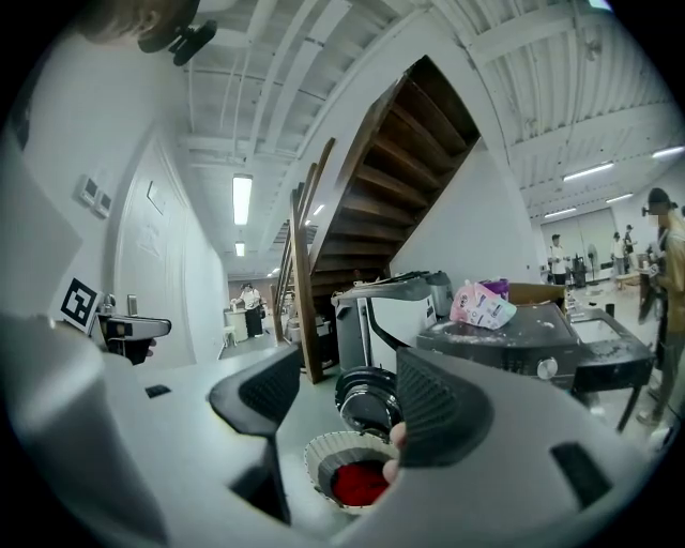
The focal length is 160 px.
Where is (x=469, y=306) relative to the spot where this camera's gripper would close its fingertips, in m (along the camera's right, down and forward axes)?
(0.545, 0.110, 0.507)

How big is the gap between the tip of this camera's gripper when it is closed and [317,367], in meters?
1.908

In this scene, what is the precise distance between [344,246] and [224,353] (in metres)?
3.237

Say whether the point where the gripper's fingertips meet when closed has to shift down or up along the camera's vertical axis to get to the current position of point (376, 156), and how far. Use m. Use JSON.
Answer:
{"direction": "up", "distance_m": 0.962}

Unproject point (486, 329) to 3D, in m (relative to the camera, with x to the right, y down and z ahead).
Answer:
(0.546, 0.234, 0.504)

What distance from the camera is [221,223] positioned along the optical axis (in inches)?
103.13

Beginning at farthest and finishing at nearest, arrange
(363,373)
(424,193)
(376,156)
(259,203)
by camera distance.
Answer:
(259,203)
(424,193)
(376,156)
(363,373)

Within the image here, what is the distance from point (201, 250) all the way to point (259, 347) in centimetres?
221.3

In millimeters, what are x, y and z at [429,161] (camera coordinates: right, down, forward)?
(823, -1111, 1356)

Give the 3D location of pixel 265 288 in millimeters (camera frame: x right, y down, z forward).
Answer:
(-2474, 546, 4501)

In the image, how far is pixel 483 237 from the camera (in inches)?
55.01

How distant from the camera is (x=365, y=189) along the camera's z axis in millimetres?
1373

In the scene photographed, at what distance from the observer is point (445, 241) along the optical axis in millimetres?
1715

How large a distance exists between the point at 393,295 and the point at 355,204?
0.884 m

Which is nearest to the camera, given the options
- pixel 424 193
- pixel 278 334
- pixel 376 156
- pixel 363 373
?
pixel 363 373

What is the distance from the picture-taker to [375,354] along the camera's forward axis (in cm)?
93.3

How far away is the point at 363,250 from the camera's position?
6.408 feet

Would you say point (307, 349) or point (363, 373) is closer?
point (363, 373)

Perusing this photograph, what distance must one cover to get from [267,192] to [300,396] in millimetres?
2689

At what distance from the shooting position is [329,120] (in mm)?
966

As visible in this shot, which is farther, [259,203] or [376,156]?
[259,203]

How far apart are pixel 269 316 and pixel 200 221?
2.964 metres

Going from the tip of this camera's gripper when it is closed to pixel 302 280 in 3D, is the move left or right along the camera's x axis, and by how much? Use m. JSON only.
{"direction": "left", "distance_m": 0.503}

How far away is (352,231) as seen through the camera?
1.603 metres

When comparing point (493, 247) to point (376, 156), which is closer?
point (376, 156)

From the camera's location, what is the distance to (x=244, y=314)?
11.824 feet

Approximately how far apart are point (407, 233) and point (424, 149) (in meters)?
1.085
